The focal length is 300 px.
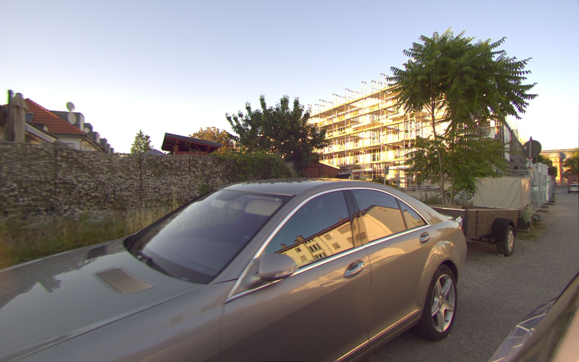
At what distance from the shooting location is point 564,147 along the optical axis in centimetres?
4634

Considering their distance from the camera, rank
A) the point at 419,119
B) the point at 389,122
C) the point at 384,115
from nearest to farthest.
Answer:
the point at 419,119, the point at 389,122, the point at 384,115

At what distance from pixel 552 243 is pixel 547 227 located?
3.36 meters

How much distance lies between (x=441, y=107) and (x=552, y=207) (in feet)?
40.6

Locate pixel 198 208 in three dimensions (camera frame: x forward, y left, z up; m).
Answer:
(2.77, 0.81, -0.27)

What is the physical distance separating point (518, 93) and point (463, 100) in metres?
2.33

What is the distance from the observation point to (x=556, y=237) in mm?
7982

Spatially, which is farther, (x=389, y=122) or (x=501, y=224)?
(x=389, y=122)

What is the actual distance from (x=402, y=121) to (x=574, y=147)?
110 feet

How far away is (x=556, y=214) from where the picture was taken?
1356 centimetres

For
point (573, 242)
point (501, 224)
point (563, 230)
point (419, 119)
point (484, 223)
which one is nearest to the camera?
point (484, 223)

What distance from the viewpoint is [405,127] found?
35.6 meters

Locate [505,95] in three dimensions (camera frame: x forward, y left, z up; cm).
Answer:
(932, -685, 245)

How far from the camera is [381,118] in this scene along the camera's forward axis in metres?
38.8

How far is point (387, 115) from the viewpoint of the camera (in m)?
38.0

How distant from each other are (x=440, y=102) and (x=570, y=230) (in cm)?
531

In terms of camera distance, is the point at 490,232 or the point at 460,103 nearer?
the point at 490,232

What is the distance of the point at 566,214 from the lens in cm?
1329

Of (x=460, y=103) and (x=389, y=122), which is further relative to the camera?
(x=389, y=122)

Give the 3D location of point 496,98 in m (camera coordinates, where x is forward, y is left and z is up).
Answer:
(9.16, -6.46, 2.32)

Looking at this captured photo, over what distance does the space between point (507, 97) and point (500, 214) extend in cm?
512

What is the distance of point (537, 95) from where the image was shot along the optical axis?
32.3 ft

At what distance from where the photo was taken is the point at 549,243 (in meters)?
7.17
